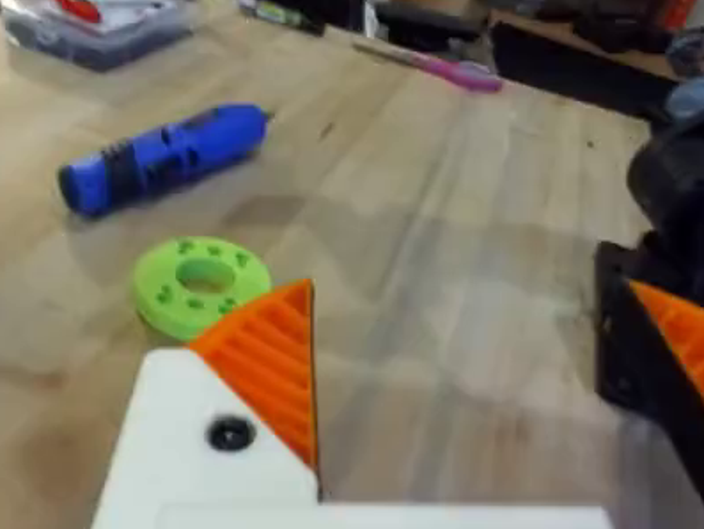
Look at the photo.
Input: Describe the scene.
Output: A gripper with ribbed orange fingers hovers over a light wooden tabletop. A green ring and a blue and black handheld tool lie on the left side of the table. Farther back are a plastic case, something with a pink end, and some dark clutter.
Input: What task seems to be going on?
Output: Picking up objects from a table
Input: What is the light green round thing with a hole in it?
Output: It is a thick green ring with dark markings on its top.
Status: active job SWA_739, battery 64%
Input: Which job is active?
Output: SWA_739
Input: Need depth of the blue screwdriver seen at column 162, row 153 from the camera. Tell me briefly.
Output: Maybe 49.6 cm.
